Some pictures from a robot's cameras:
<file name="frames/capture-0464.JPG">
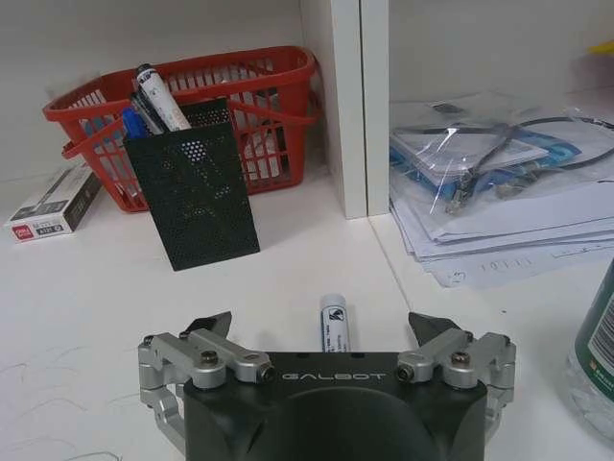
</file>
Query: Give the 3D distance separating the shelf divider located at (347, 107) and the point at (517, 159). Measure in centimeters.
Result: 15.7
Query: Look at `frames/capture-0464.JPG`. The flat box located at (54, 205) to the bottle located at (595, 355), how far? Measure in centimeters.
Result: 44.7
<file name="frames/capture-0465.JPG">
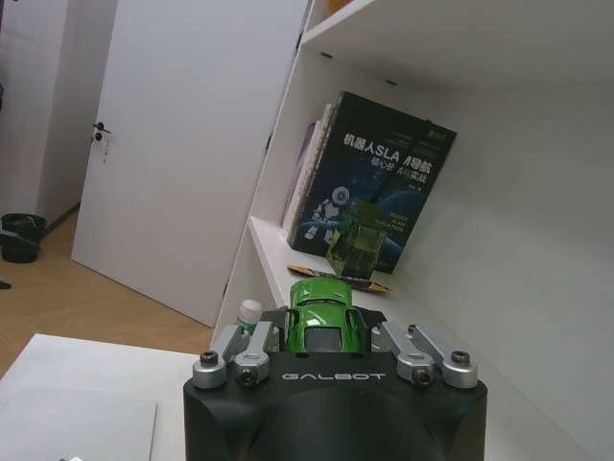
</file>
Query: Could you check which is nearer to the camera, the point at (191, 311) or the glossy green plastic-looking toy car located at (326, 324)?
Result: glossy green plastic-looking toy car located at (326, 324)
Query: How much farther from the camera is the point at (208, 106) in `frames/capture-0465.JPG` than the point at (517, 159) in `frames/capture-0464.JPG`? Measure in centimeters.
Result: 181.7
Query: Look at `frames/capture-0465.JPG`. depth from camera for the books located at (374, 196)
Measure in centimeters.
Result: 56.0
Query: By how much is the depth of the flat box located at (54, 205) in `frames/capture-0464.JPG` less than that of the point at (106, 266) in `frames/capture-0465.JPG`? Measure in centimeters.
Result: 209.5
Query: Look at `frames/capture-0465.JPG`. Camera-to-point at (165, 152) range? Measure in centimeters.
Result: 223.8
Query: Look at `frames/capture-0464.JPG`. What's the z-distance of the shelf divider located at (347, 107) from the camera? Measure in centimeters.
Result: 27.8
